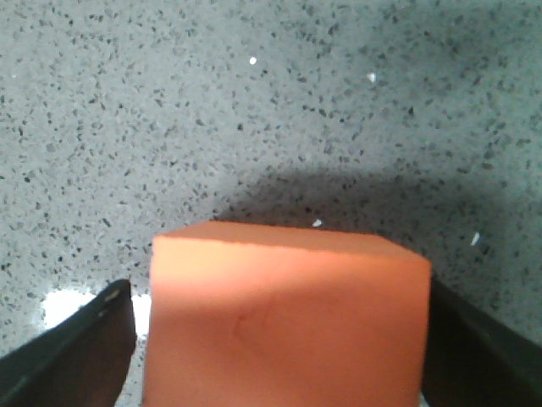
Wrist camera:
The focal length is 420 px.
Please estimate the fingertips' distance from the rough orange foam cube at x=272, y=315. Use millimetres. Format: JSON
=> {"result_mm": 26}
